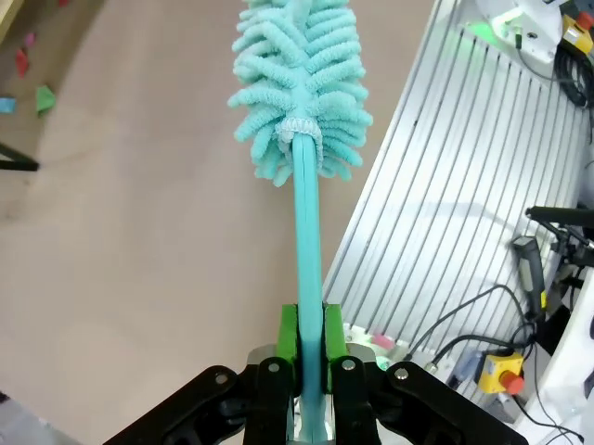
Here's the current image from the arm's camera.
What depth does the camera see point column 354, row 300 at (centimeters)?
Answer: I'd estimate 53.8cm.
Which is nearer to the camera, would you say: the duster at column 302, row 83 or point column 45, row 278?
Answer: The duster at column 302, row 83 sits closer.
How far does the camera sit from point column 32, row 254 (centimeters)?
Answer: 34.6cm from the camera.
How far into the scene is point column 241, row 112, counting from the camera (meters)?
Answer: That's 0.356m.
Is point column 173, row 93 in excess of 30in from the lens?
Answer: no
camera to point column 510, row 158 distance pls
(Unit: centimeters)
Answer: Around 54.5cm.
